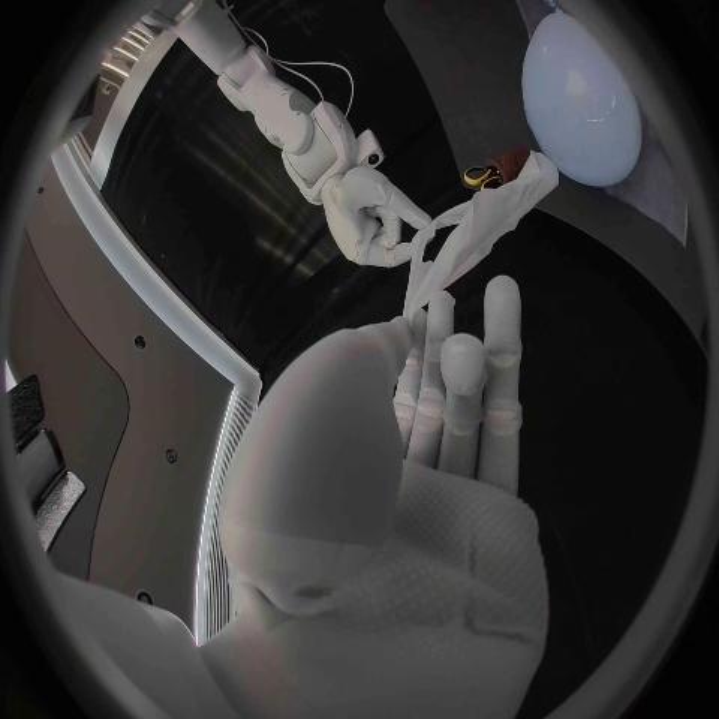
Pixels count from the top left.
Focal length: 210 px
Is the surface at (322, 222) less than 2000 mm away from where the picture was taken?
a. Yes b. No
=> a
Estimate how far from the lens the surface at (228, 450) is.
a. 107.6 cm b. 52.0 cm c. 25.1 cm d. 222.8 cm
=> a
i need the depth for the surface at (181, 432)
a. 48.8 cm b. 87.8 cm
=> b
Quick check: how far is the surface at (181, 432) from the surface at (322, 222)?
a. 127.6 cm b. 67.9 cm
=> a
